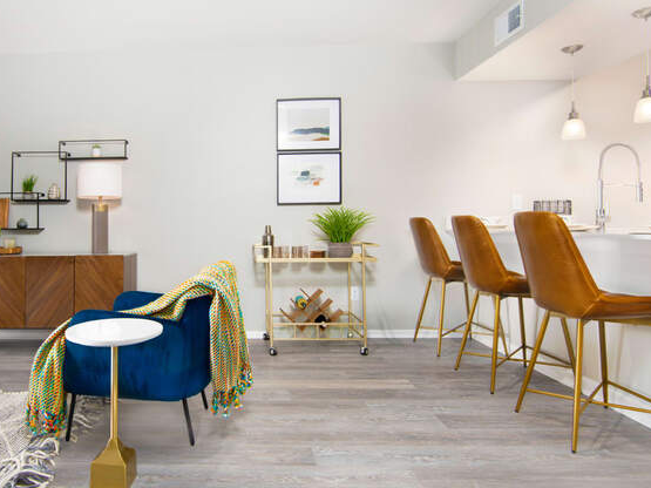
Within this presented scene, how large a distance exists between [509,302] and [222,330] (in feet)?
7.66

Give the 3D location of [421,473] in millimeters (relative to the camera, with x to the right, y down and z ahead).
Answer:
(361, 859, 1665)

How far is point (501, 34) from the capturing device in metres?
3.14

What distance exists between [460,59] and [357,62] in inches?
34.2

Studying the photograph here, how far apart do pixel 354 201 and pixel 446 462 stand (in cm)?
247

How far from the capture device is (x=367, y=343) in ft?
12.1

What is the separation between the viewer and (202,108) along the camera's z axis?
386 centimetres

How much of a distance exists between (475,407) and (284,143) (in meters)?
2.57

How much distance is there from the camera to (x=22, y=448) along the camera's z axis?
1.83m

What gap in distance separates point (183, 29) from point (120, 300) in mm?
2315

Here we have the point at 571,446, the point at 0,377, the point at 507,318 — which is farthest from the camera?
the point at 507,318

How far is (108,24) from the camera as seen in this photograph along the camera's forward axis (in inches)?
133

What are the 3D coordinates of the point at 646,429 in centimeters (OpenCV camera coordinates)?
(146, 84, 201)

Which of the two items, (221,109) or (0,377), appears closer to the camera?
(0,377)

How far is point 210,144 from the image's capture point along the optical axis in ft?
12.7

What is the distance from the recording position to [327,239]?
12.7 ft

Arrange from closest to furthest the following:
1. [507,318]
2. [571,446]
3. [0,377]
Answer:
[571,446] < [0,377] < [507,318]

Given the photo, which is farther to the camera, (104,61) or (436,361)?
(104,61)

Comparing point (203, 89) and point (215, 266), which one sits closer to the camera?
point (215, 266)

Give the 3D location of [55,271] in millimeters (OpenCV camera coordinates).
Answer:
(-2076, 212, 3431)

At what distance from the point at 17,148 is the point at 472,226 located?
3.85m

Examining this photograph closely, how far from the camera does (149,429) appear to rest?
2.04m

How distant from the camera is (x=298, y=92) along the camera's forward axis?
384 cm
